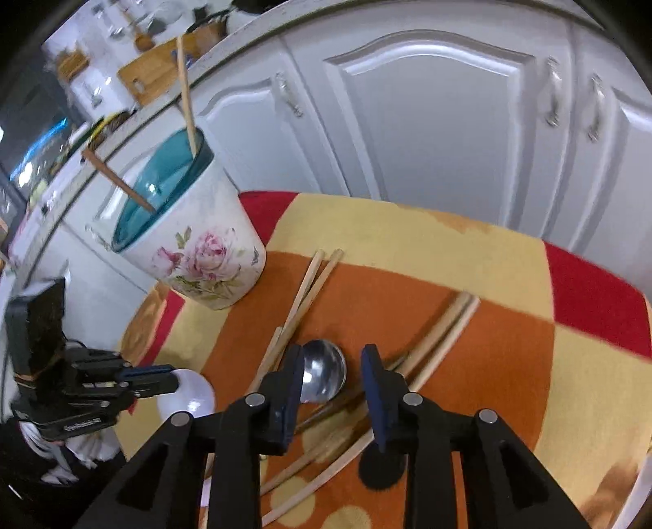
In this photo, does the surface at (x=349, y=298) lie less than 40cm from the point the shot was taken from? yep
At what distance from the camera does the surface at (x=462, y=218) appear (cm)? From the lens, the surface at (x=462, y=218) is about 18.2cm away.
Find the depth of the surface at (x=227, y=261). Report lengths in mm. From the viewpoint of this photo, the surface at (x=227, y=261) is 191mm away.
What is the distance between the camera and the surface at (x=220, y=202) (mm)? The camera sees the surface at (x=220, y=202) at a depth of 166mm.
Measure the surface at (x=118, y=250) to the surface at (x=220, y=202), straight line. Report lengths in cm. Going straight from the surface at (x=118, y=250) to the surface at (x=220, y=202) covers 8.9cm.
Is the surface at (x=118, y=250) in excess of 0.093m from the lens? yep
